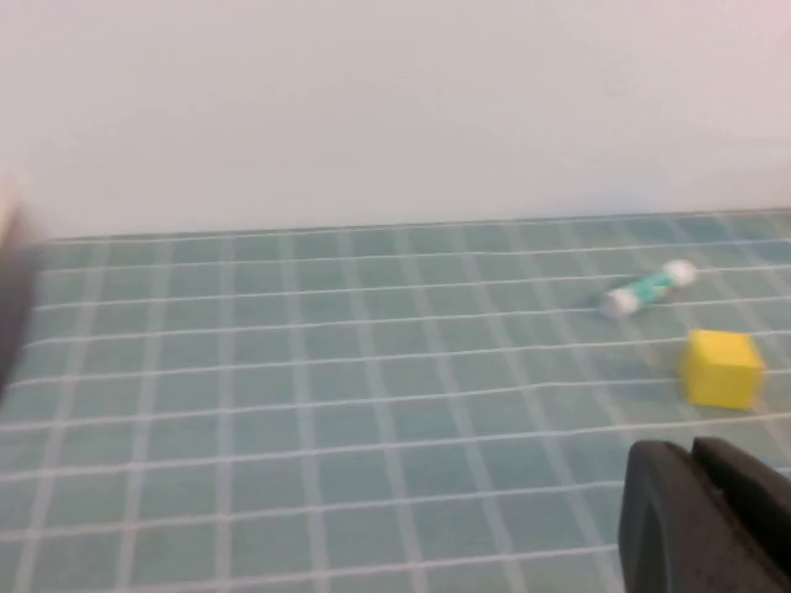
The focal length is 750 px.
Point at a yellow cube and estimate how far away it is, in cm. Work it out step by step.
Location: (721, 363)
Edges: (718, 405), (726, 332)
Size in the image = √((726 - 718)² + (405 - 332)²) = 73 px
Real size ≈ 4.6 cm
Depth = focal length · real size / size in the image = 750 · 4.6 / 73 = 47.3 cm
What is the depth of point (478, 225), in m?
0.644
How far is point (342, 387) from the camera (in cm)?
47.8
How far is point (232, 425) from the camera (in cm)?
44.8
